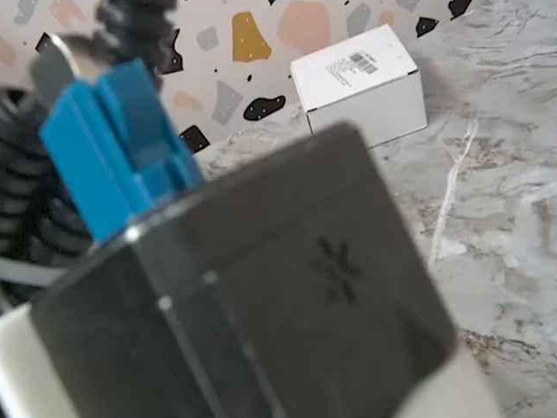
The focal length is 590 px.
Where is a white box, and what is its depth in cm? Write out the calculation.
Location: (361, 78)
Endpoints: (306, 112), (418, 71)
Apparent size = √((418 − 306)² + (112 − 71)²) = 119 px
Physical size ≈ 9.1 cm
Distance = focal length × physical size ÷ apparent size = 590 × 9.1 ÷ 119 = 45.1 cm
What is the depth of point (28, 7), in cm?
53.9
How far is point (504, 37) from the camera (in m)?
0.528
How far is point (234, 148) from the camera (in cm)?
56.1
